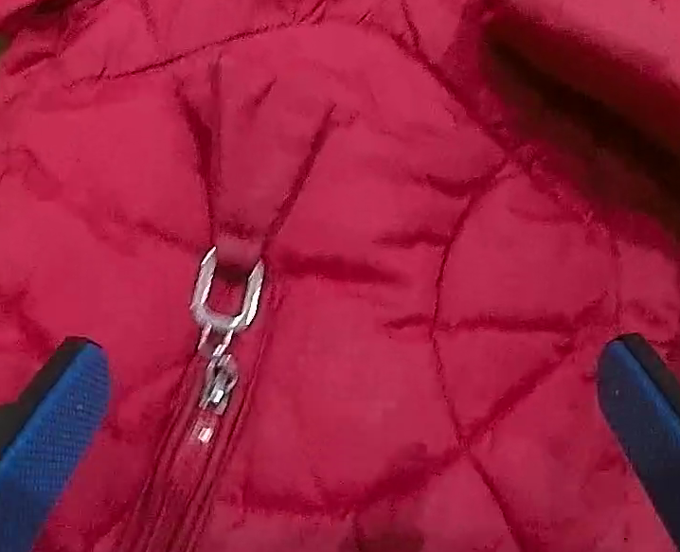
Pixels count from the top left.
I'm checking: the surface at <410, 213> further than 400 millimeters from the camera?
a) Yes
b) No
b
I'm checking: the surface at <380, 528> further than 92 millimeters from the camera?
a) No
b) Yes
b
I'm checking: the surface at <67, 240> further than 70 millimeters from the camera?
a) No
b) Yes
b
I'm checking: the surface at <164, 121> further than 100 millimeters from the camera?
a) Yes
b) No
a
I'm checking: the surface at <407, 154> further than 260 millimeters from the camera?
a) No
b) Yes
a
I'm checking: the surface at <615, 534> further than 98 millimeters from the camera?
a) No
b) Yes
b
